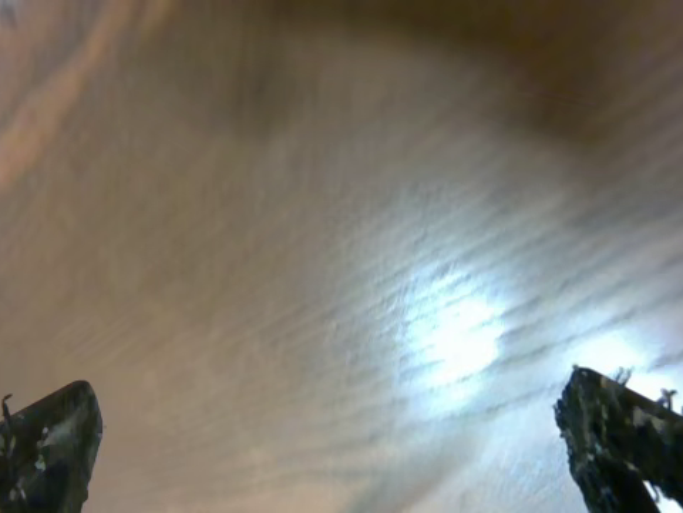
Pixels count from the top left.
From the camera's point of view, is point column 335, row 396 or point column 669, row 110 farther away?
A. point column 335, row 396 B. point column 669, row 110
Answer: A. point column 335, row 396
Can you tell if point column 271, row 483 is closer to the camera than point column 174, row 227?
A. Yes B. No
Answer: B. No
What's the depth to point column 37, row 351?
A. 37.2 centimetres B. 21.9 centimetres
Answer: B. 21.9 centimetres
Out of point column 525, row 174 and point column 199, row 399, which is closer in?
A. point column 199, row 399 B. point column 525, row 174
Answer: B. point column 525, row 174
